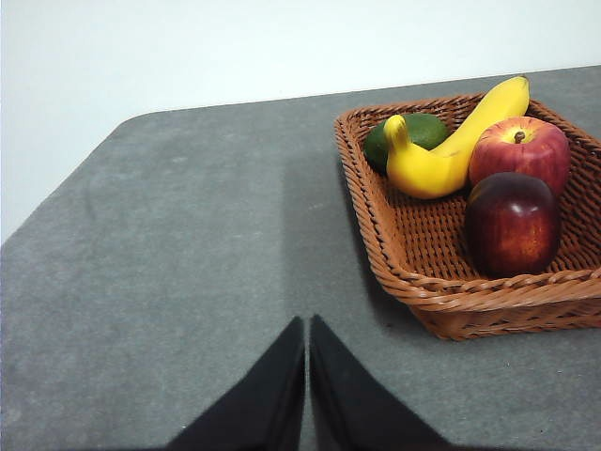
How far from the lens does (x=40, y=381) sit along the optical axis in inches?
10.32

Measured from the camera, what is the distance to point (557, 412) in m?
0.216

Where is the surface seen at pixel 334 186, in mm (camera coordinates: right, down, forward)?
(28, -40, 435)

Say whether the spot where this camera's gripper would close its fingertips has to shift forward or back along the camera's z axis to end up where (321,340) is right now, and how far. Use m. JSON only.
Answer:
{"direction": "back", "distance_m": 0.019}

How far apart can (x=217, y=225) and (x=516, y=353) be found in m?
0.261

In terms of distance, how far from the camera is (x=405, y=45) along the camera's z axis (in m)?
0.664

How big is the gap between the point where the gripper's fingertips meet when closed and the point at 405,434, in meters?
0.056

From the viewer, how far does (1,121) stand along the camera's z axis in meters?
0.689

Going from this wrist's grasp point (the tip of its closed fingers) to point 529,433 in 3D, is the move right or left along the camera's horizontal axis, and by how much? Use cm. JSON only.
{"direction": "right", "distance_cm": 10.7}

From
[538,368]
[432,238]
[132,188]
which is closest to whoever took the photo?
[538,368]

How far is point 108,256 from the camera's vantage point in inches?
14.46

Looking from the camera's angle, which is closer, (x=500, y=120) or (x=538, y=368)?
(x=538, y=368)

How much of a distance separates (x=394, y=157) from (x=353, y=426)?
27.4 cm

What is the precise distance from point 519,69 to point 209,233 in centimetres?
59.2

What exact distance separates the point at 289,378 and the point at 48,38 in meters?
0.733

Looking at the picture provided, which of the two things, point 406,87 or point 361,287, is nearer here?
point 361,287

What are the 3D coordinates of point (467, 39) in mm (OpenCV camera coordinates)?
(247, -289, 665)

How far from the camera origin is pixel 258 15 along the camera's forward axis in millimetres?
630

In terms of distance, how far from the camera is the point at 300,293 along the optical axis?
1.006 feet

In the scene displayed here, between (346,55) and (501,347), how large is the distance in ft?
1.765

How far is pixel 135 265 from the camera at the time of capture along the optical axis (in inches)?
13.90

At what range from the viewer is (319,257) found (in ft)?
1.109

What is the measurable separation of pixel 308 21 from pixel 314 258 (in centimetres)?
44.7

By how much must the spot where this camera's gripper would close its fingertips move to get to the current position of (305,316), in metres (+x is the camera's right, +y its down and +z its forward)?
(-0.002, 0.031, 0.164)

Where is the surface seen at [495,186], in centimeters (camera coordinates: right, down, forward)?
(11.8, -2.5, 27.0)

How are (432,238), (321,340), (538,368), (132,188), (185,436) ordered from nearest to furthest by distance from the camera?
(185,436) < (321,340) < (538,368) < (432,238) < (132,188)

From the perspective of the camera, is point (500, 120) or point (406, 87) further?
point (406, 87)
